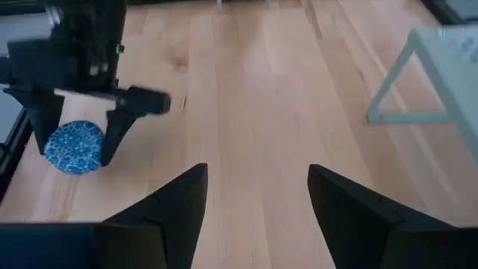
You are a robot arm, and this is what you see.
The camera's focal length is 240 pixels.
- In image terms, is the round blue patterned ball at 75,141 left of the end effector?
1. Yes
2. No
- 1
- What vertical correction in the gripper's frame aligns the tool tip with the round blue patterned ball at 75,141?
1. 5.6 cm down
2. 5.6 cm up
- 1
